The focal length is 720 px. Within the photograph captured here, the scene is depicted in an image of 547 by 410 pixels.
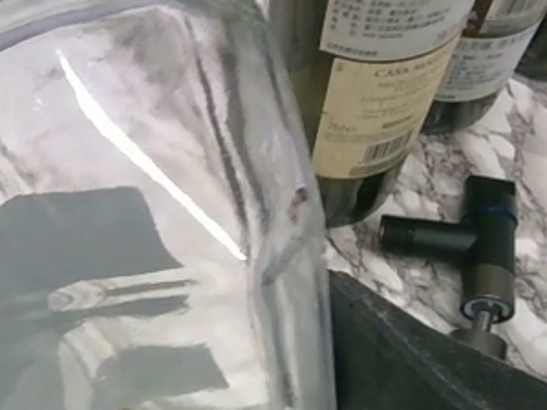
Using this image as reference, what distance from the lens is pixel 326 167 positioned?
325 millimetres

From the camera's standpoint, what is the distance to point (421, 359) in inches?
3.89

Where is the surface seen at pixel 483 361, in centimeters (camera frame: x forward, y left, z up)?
(10.0, -2.8, -2.1)

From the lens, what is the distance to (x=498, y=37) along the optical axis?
0.339 meters

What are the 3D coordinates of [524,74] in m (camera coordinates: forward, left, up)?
(0.435, -0.142, 0.075)

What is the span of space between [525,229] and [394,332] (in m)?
0.296

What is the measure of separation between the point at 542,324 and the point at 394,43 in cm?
17.6

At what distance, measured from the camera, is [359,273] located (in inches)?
14.40

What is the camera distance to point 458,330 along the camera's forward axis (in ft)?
1.088

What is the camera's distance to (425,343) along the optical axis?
0.106 meters

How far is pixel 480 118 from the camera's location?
41.0cm

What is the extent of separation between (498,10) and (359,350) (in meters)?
0.245

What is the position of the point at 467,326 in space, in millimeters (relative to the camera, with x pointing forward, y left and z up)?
(358, -91, -58)

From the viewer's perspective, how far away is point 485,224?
357 mm

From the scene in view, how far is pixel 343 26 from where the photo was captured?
0.251 meters
